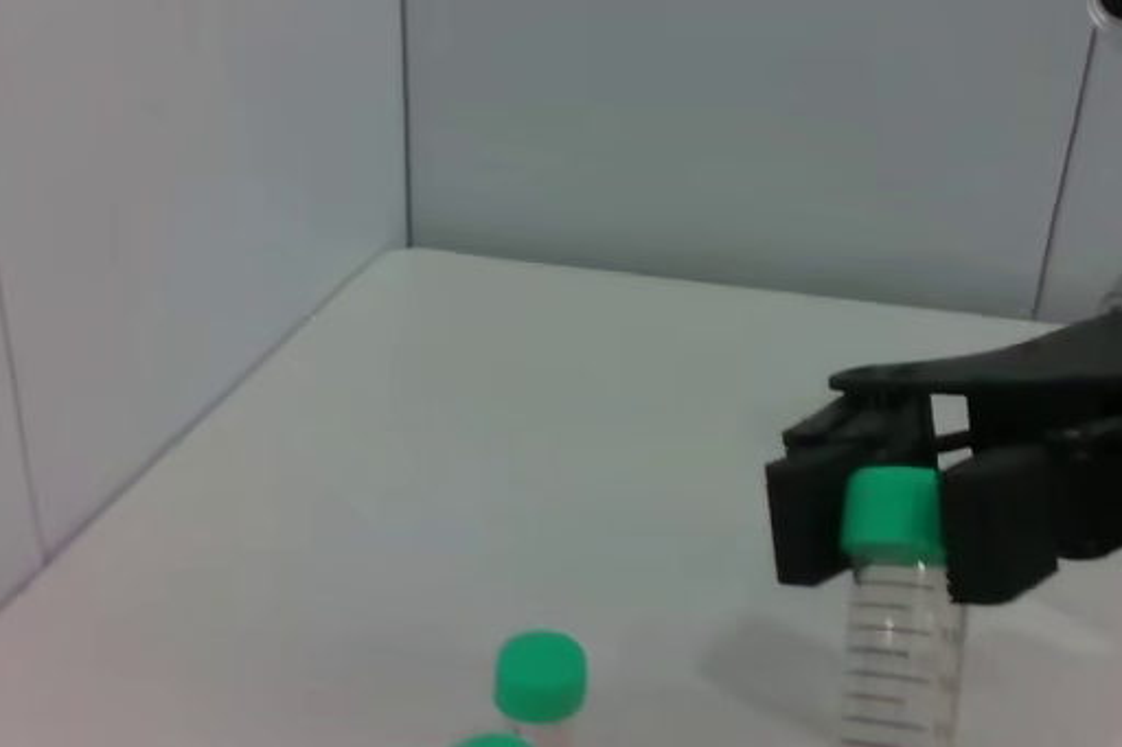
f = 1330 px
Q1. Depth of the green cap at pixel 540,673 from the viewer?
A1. about 0.291m

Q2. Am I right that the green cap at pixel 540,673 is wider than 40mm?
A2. no

